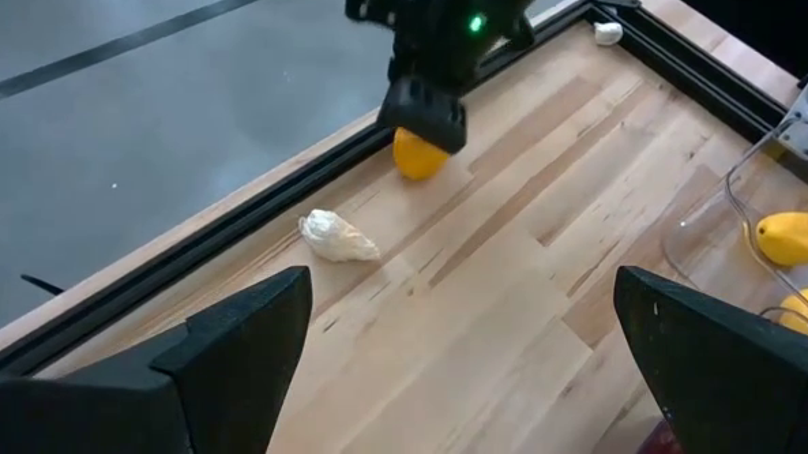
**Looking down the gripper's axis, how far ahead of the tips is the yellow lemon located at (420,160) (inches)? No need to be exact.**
Estimated 12in.

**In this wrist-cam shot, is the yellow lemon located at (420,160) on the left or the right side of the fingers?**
Easy: left.

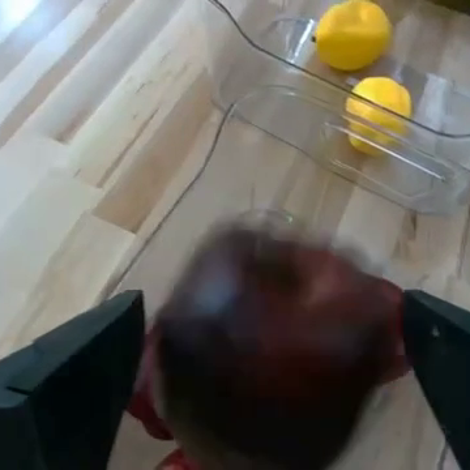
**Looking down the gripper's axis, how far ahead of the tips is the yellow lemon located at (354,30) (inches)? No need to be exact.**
Estimated 12in.

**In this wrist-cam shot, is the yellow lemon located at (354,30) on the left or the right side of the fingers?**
Easy: right.

